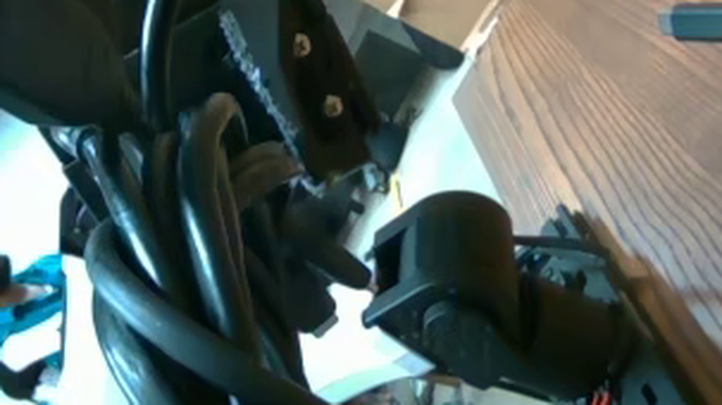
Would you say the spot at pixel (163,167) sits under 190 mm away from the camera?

Yes

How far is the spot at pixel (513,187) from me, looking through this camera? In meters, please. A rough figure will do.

Maybe 0.71 m.

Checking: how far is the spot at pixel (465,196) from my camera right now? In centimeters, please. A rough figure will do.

It's about 42 cm away.

